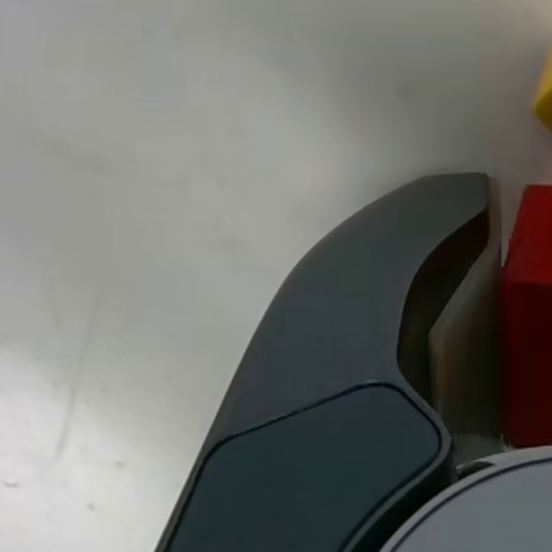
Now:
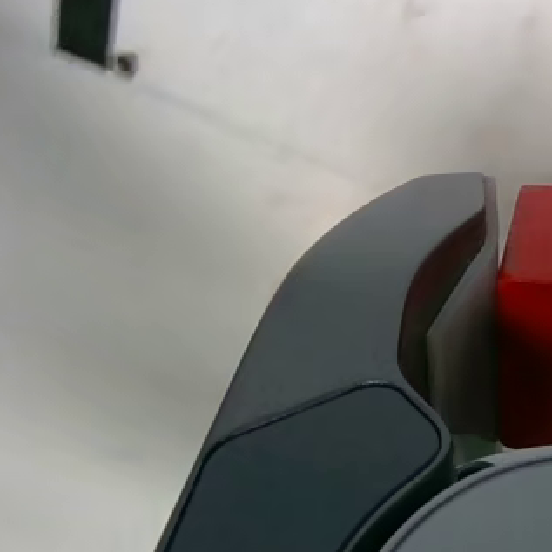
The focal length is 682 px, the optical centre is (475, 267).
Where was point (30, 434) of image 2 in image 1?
out of view
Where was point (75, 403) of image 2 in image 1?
out of view
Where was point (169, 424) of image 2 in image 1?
[155, 117]
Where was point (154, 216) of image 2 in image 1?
out of view
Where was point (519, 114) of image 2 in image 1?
out of view
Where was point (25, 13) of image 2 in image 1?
out of view
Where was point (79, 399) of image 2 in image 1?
out of view
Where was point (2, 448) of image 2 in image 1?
out of view
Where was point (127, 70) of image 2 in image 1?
out of view
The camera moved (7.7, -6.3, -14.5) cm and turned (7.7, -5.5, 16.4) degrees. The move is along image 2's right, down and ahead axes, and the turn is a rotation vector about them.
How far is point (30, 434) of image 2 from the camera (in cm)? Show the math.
Match in image 1: out of view, so can't triangulate
Estimated depth: about 31.1 cm
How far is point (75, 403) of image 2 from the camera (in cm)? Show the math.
Match in image 1: out of view, so can't triangulate
Estimated depth: about 30.0 cm
